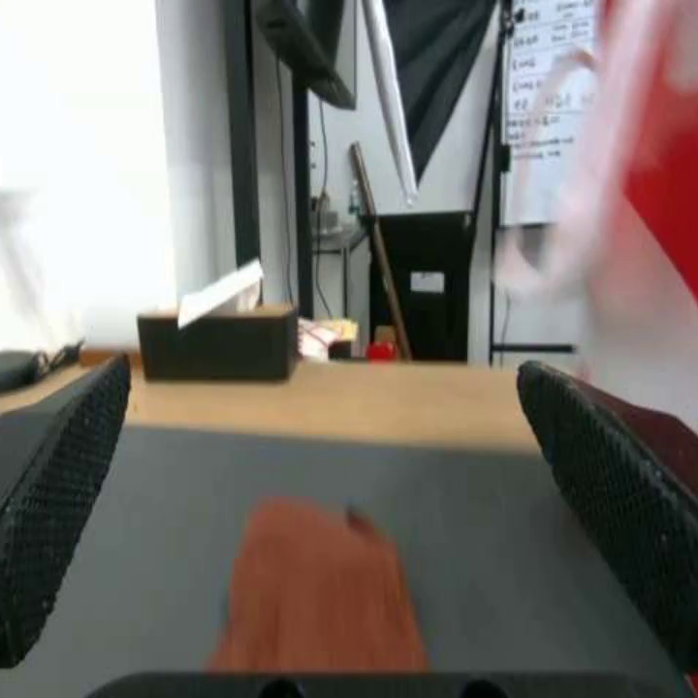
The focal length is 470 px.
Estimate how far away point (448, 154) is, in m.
2.55
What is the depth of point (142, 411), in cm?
63.7
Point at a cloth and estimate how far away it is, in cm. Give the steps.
Location: (318, 592)
Endpoints: (231, 585), (404, 585)
Span in pixels = 404 − 231 = 173 px
True span ≈ 10.5 cm
Distance from the camera = focal length × true span ÷ span in pixels = 470 × 10.5 ÷ 173 = 28.5 cm
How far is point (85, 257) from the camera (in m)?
0.87
